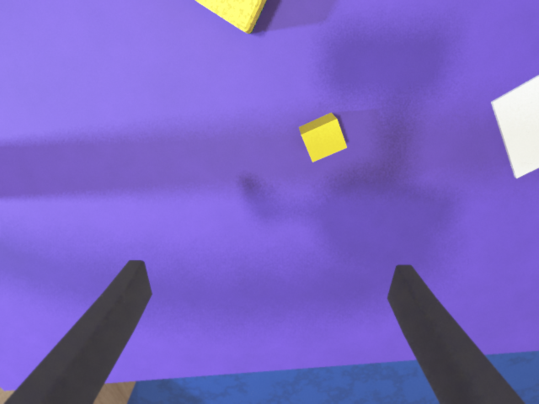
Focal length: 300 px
<question>Up or down from the gripper's aim in the wrist cam: how far to the block near (322, 136) in cm? Tell me briefly.</question>
<answer>3.0 centimeters up in the wrist view.</answer>
<question>In gripper-forward terms, how far away is the block near (322, 136) from the tips in cm? Tell me briefly.</question>
<answer>About 11.8 centimeters along the axis.</answer>
<question>What direction, left or right, puts the gripper in line with the block near (322, 136)? Tell me briefly.</question>
<answer>Right!</answer>
<question>Relative to the hand, does pixel (150, 369) fall on the left or right? Tell me briefly.</question>
<answer>Looks like left.</answer>
<question>How far forward until the jaws are level with pixel (80, 87) in cm? Tell me briefly.</question>
<answer>14.3 centimeters in the pointing direction.</answer>
<question>According to the camera on the gripper, do we move up or down to point at pixel (150, 369)? Tell me briefly.</question>
<answer>Down in the wrist-cam view.</answer>
